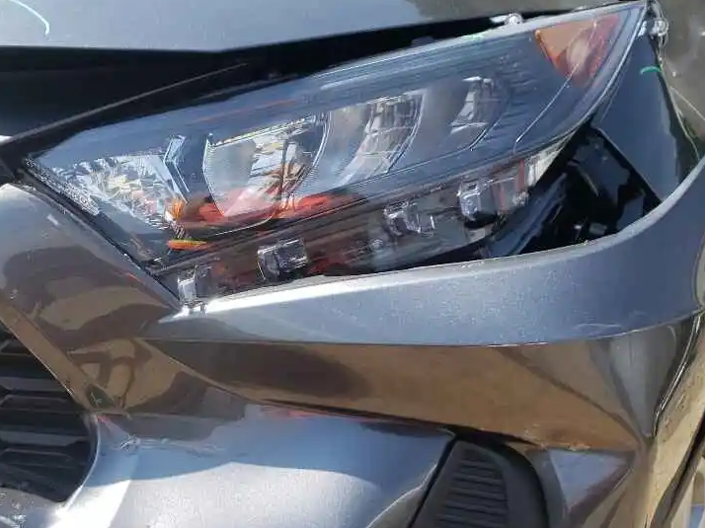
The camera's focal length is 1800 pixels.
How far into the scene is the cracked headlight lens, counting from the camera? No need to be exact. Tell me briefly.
Looking through the camera, the cracked headlight lens is about 188 cm away.
